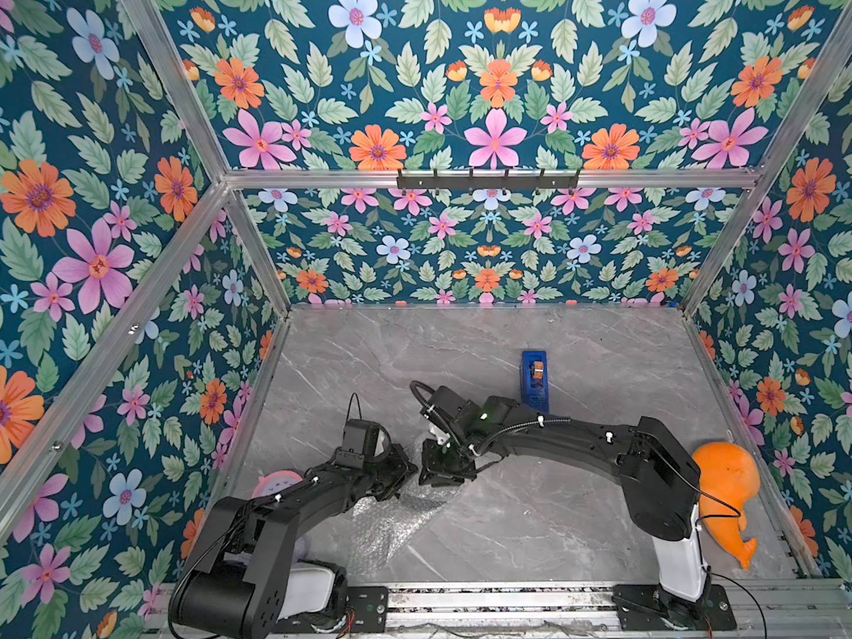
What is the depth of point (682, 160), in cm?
93.5
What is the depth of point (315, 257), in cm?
113.7
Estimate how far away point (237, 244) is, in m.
1.048
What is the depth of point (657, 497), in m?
0.480
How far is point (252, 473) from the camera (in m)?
0.921
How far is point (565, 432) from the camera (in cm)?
56.0
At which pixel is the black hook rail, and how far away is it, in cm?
(471, 181), 93.6 cm
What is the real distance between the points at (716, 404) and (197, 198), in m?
1.261
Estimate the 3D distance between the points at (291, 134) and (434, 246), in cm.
40.6
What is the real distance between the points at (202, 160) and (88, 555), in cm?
75.1
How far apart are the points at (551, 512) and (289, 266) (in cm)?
90.6
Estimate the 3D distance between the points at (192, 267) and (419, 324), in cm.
54.5
